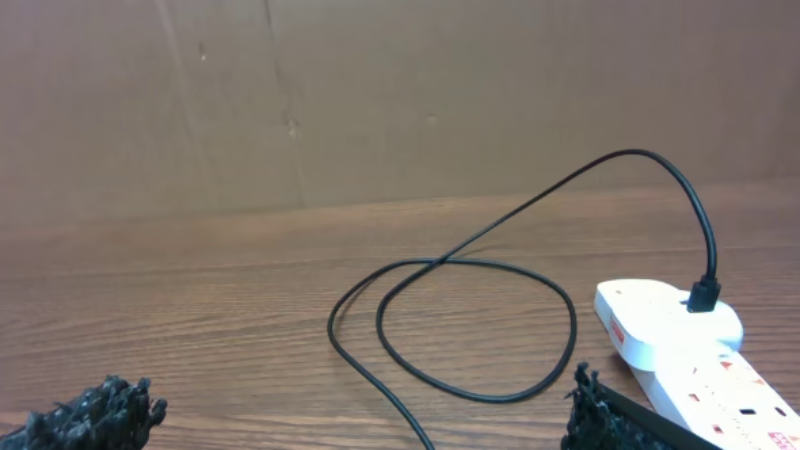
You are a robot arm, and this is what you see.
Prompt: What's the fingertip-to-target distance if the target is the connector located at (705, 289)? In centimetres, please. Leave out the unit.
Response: 27.6

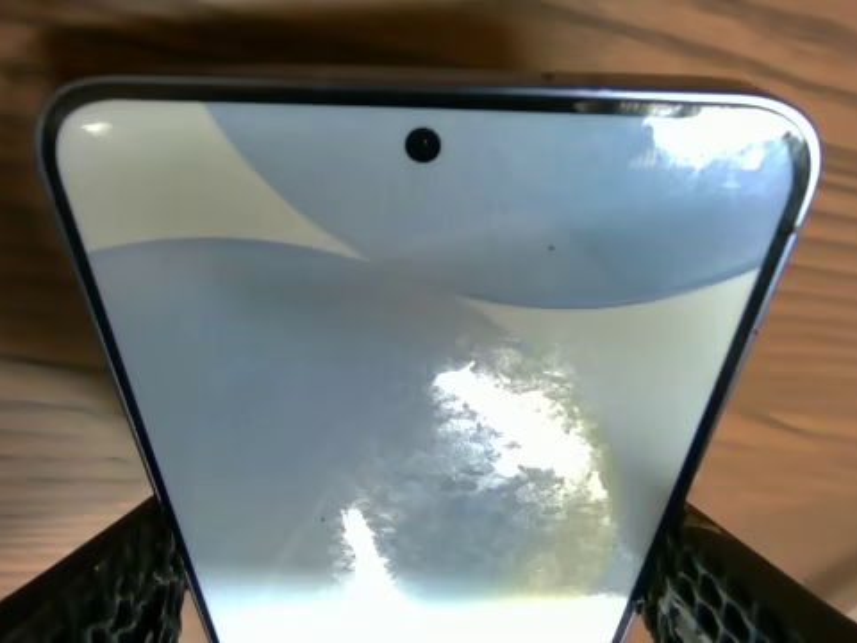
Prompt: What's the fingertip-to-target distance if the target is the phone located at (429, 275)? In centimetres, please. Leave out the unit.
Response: 5.3

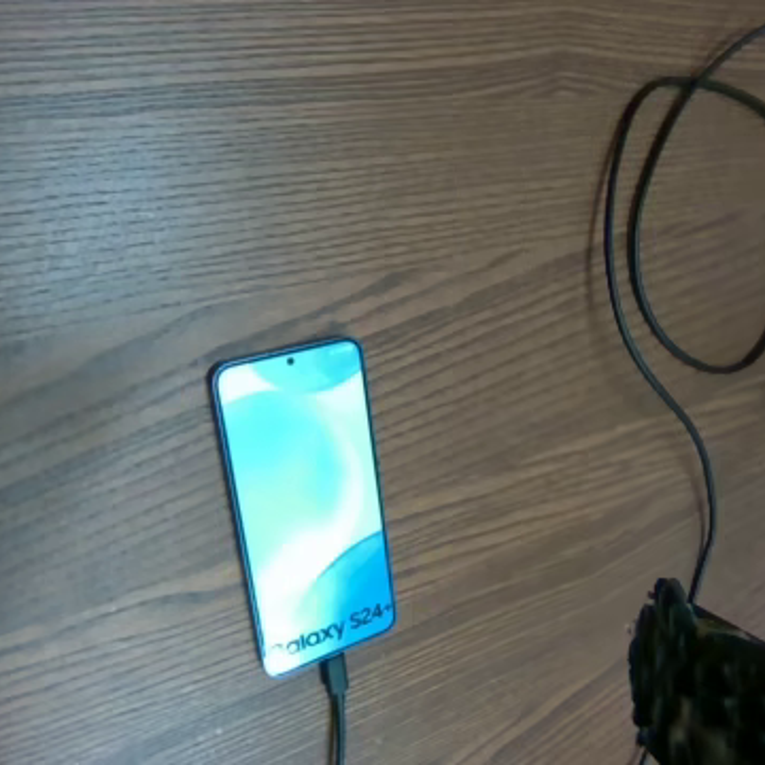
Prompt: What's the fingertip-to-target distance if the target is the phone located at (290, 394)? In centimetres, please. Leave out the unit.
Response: 22.4

